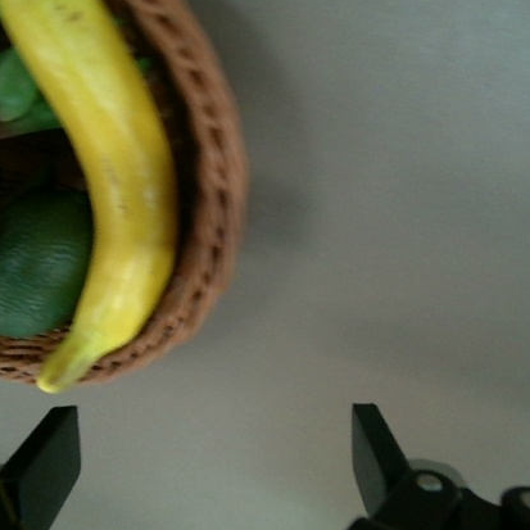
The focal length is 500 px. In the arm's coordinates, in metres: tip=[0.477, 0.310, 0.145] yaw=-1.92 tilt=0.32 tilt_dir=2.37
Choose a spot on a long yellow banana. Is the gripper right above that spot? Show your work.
Long yellow banana: at (55, 16)
Going straight down, the gripper lands at: (260, 238)
Error right in the image ~ -0.069 m
Error up in the image ~ 0.123 m
Image right, in the arm's axes = (cos(yaw), sin(yaw)) = (cos(-1.92), sin(-1.92)) = (-0.342, -0.940)
Image up, in the arm's axes = (-sin(yaw), cos(yaw)) = (0.940, -0.342)
Move = error right * image right + error up * image up = -0.069 * (-0.342, -0.940) + 0.123 * (0.940, -0.342) = (0.139, 0.023) m
Target = tip + move = (0.477, 0.310) + (0.139, 0.023) = (0.616, 0.333) m
Length of the move = sqrt(0.139**2 + 0.023**2) = 0.141 m
Lined up (within 0.02 m)? 0.141 >= 0.02, so no
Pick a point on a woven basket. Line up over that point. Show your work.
Woven basket: at (198, 111)
Going straight down, the gripper lands at: (260, 238)
Error right in the image ~ -0.018 m
Error up in the image ~ 0.087 m
Image right, in the arm's axes = (cos(yaw), sin(yaw)) = (cos(-1.92), sin(-1.92)) = (-0.342, -0.940)
Image up, in the arm's axes = (-sin(yaw), cos(yaw)) = (0.940, -0.342)
Move = error right * image right + error up * image up = -0.018 * (-0.342, -0.940) + 0.087 * (0.940, -0.342) = (0.088, -0.013) m
Target = tip + move = (0.477, 0.310) + (0.088, -0.013) = (0.565, 0.297) m
Length of the move = sqrt(0.088**2 + (-0.013)**2) = 0.089 m
Lined up to begin with (within 0.02 m)? 0.089 >= 0.02, so no
